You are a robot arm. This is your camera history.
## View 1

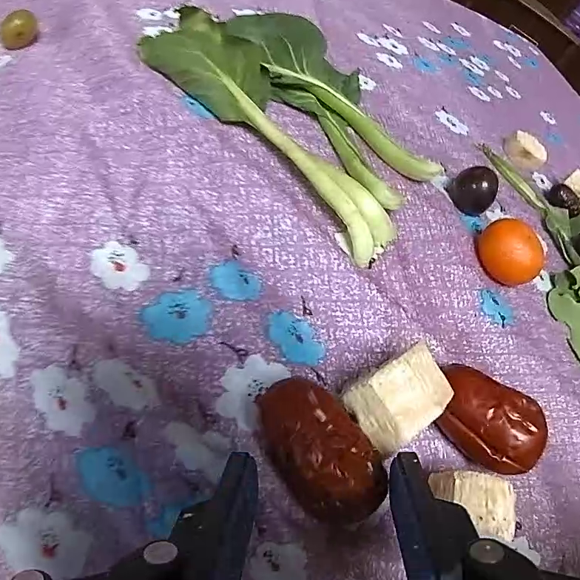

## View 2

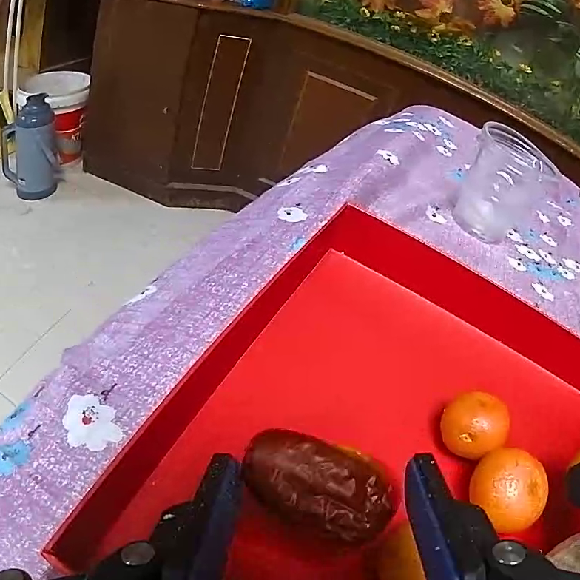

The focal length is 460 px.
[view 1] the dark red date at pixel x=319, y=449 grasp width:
27 mm
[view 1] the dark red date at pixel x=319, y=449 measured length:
47 mm
